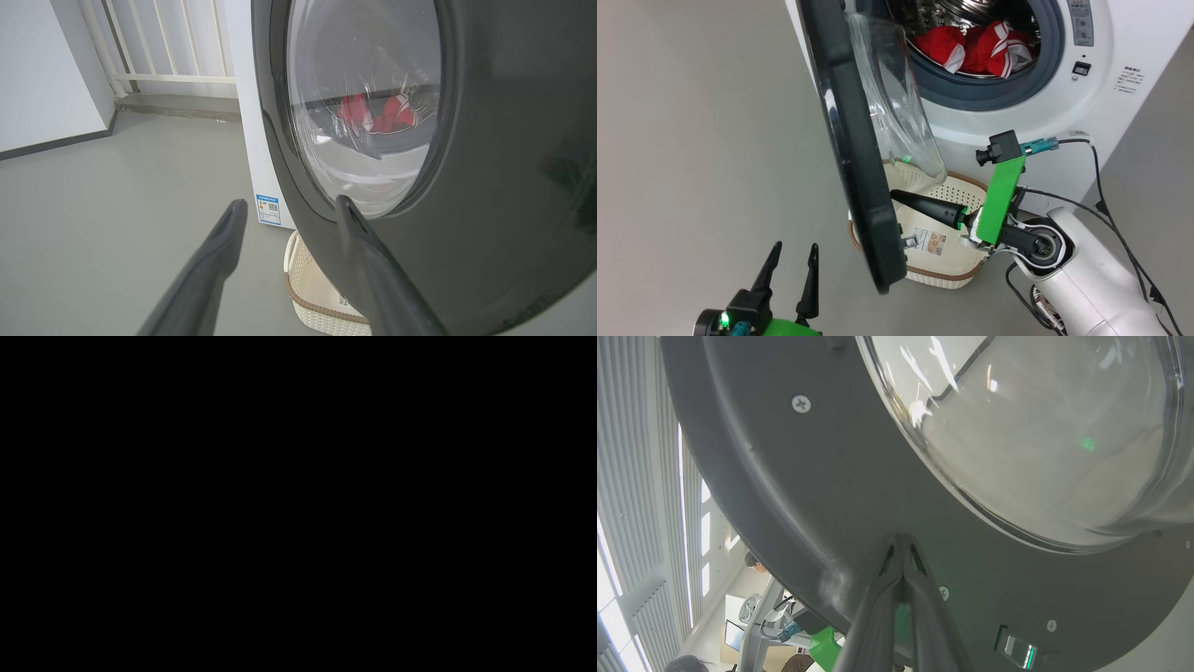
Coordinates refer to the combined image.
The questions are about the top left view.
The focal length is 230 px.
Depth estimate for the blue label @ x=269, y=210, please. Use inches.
25.5 inches

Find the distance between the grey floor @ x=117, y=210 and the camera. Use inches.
30.0 inches

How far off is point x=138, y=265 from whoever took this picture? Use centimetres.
58.9 centimetres

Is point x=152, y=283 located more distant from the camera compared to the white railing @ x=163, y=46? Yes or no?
No

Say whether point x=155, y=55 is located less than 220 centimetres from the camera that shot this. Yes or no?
Yes

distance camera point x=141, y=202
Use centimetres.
79.3 centimetres

